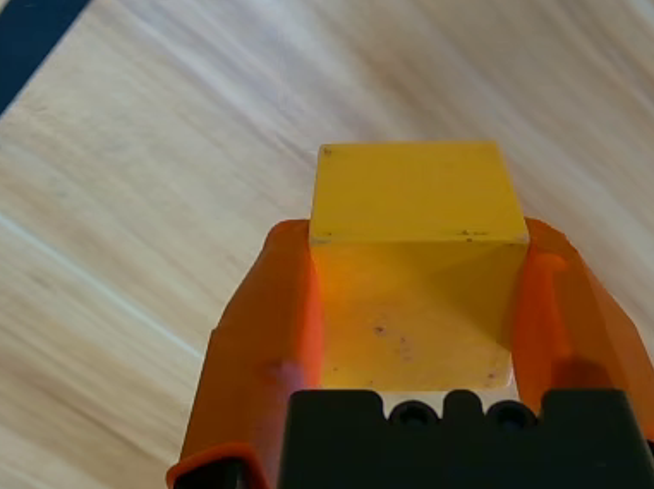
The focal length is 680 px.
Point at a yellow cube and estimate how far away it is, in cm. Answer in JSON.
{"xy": [417, 230], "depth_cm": 12.9}
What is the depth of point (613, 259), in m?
0.265
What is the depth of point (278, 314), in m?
0.111
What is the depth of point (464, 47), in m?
0.227
